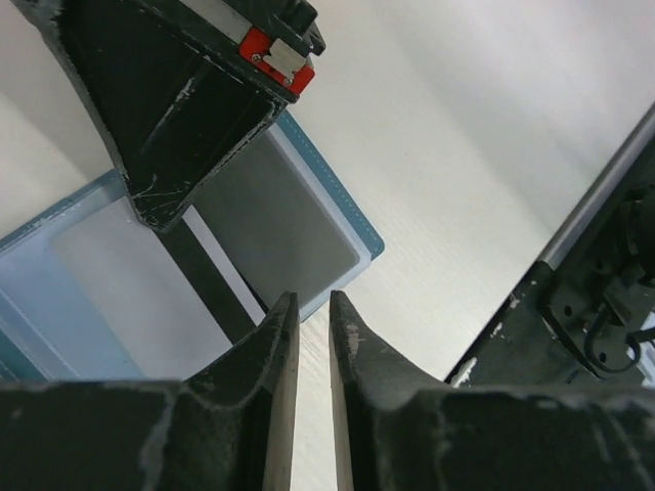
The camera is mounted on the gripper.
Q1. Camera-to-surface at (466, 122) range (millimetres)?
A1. The depth is 258 millimetres.

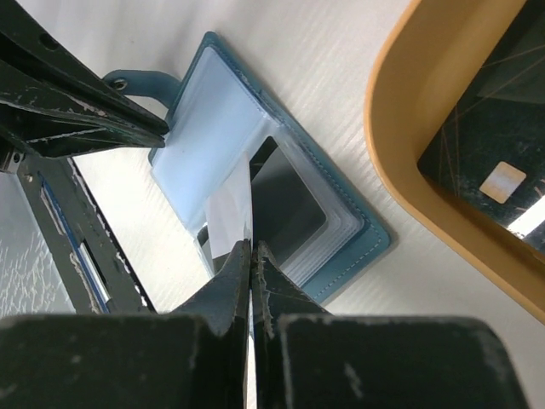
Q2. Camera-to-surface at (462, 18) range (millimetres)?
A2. The depth is 113 millimetres.

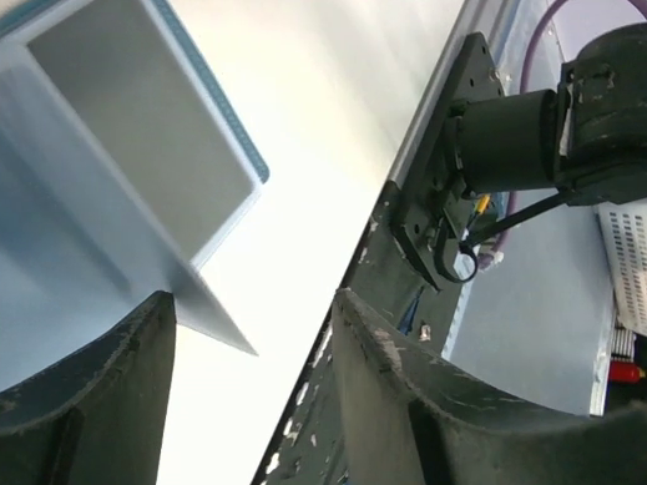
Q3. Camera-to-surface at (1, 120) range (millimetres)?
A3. The depth is 135 millimetres.

